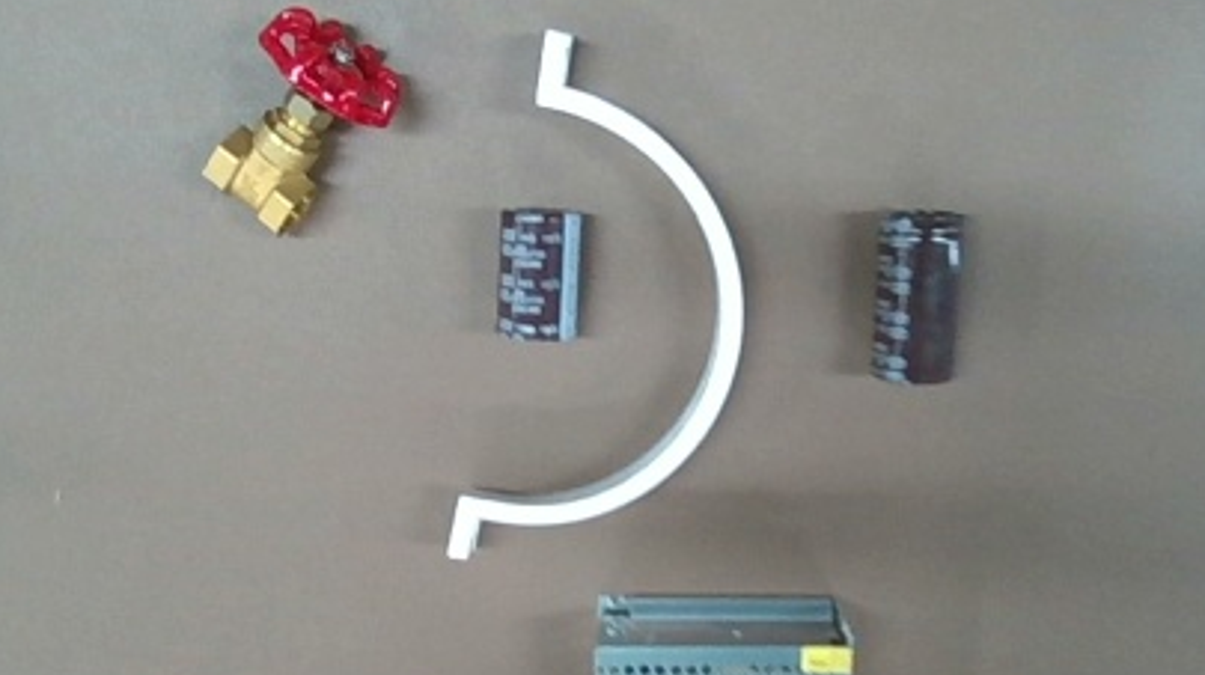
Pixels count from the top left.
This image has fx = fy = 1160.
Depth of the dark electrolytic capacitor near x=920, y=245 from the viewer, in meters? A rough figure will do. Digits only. 0.41
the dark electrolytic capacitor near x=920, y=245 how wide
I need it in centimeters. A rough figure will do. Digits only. 3
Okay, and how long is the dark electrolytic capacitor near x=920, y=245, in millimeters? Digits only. 61
